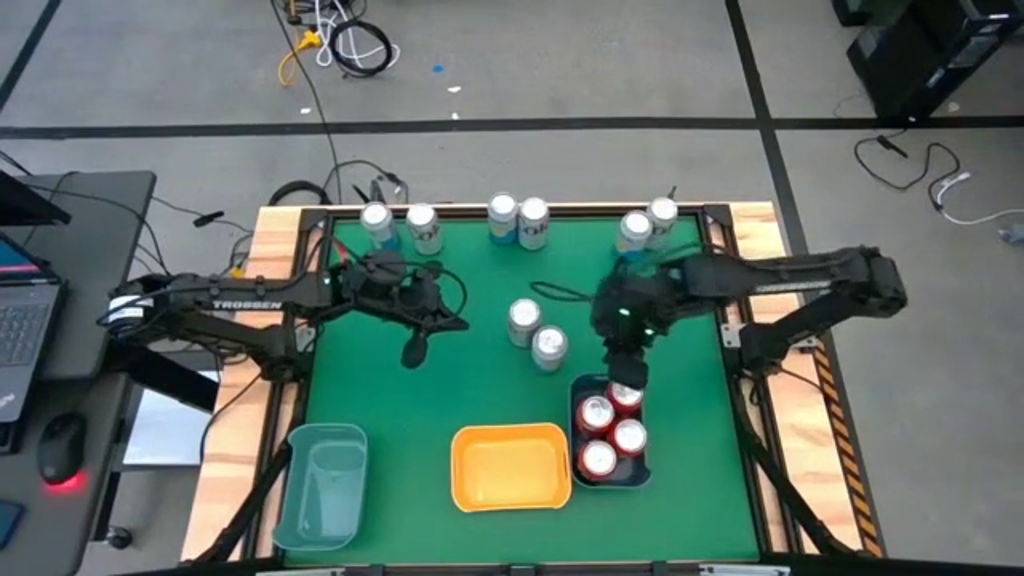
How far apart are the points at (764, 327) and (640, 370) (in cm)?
28.9
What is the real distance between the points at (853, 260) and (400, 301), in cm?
64.6
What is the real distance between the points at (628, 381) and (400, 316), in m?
0.38
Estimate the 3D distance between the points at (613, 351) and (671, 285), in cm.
16.1
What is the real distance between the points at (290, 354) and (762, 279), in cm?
77.2
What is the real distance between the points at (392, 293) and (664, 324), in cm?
42.9
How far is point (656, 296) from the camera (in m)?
0.69
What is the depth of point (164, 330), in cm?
69.6
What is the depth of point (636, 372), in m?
0.76
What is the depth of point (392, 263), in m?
0.78
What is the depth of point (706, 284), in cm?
65.1
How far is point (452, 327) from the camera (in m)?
0.89
